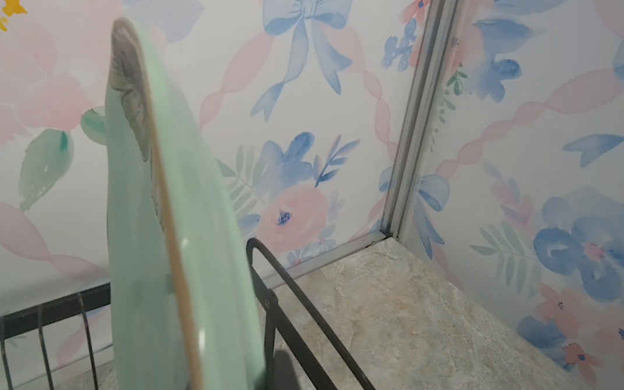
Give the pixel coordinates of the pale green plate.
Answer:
(173, 247)

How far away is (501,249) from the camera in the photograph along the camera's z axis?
2.252ft

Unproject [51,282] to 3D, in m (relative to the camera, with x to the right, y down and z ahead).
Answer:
(-0.307, 0.097, 0.422)

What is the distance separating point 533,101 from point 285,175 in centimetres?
34.9

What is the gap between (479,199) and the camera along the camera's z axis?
0.689m

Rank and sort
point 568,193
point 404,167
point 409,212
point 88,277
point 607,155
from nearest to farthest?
point 88,277, point 607,155, point 568,193, point 404,167, point 409,212

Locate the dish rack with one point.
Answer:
(28,319)

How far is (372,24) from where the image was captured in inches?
22.35

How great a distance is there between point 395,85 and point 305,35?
212 mm

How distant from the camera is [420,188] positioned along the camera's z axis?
770mm

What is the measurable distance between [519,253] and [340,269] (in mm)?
263

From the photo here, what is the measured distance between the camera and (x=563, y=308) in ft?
2.115

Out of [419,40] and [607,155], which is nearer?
[607,155]

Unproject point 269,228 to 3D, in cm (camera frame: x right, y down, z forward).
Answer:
(-7.3, 4.7, 62.5)

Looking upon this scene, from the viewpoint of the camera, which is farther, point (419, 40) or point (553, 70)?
point (419, 40)

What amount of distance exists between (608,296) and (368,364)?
317mm

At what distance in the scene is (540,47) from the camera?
1.842 feet

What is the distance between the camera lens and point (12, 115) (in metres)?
0.322

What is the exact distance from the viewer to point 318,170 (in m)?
0.639
